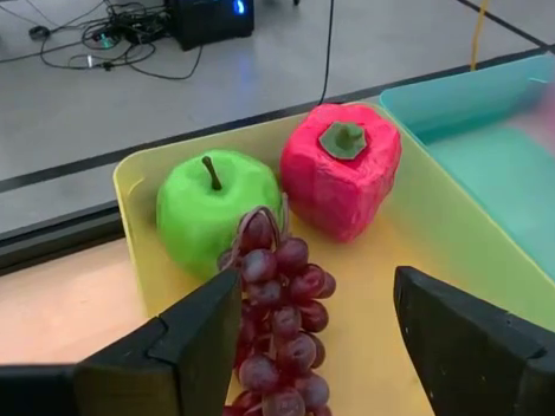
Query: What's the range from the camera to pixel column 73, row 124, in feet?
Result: 6 feet
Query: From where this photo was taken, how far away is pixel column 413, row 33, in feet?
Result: 8 feet
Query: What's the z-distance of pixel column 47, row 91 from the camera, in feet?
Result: 6 feet
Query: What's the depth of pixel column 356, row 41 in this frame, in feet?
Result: 7 feet
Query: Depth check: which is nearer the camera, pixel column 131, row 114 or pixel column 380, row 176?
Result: Pixel column 380, row 176
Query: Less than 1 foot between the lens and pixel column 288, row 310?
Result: Yes
